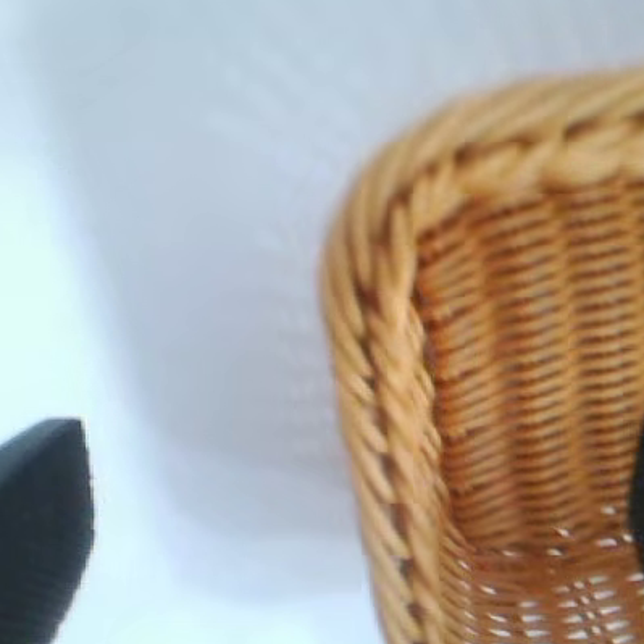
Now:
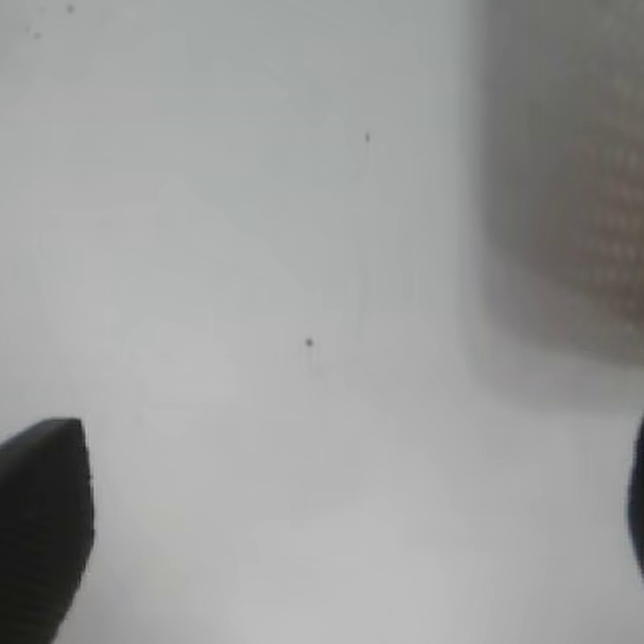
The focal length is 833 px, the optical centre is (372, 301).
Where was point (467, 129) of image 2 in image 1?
[92, 313]
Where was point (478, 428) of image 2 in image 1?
[189, 623]
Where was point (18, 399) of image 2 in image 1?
out of view
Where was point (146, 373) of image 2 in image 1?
out of view
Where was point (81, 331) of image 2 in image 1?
out of view
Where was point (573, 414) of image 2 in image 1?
[298, 589]
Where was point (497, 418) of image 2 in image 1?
[210, 609]
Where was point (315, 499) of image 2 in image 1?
out of view
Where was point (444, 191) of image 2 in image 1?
[82, 383]
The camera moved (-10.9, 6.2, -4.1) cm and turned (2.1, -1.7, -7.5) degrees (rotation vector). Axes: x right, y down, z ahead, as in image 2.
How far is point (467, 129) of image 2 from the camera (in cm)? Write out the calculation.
Same point in image 1: (92, 313)
Lens distortion: small
With the camera's turn undone = (92, 313) rotated by (-2.1, 1.7, 7.5) degrees = (118, 308)
Shift in x = 118 − 467 = -349 px
Pixels from centre = 118 − 372 = -254 px
Depth = (focal length × move right − pixels from centre × move ahead) / shift = (833 × (-10.9) − (-254) × (-4.1)) / (-349) = (-9079.7 − 1041.4) / (-349) = -10121.1 / (-349) = 29.0 cm
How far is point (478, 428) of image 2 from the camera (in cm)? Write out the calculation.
Same point in image 1: (189, 623)
Lens distortion: small
With the camera's turn undone = (189, 623) rotated by (-2.1, 1.7, 7.5) degrees = (170, 631)
Shift in x = 170 − 478 = -308 px
Pixels from centre = 170 − 372 = -202 px
Depth = (focal length × move right − pixels from centre × move ahead) / shift = (833 × (-10.9) − (-202) × (-4.1)) / (-308) = (-9079.7 − 828.2) / (-308) = -9907.9 / (-308) = 32.2 cm
